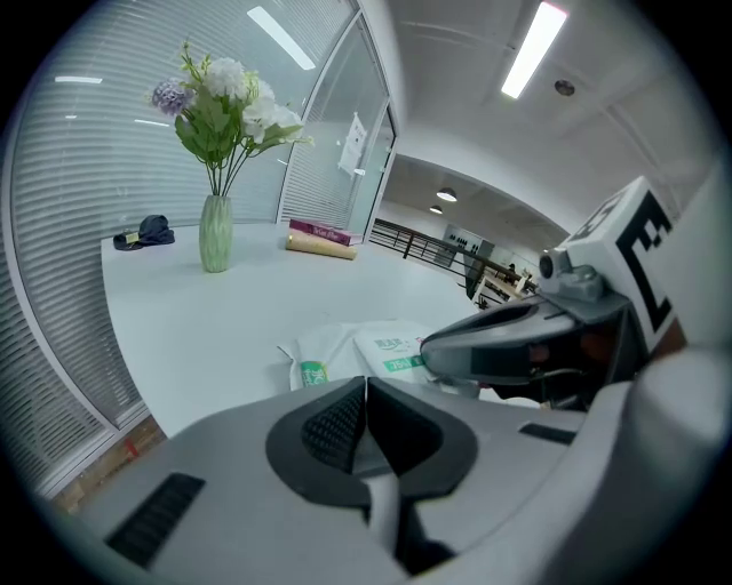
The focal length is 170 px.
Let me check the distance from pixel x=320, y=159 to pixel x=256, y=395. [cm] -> Looks like 131.8 cm.
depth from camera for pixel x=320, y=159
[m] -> Maybe 0.970 m.
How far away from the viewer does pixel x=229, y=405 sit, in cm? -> That's 9.3 cm.
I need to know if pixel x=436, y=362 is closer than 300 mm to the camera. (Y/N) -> Y
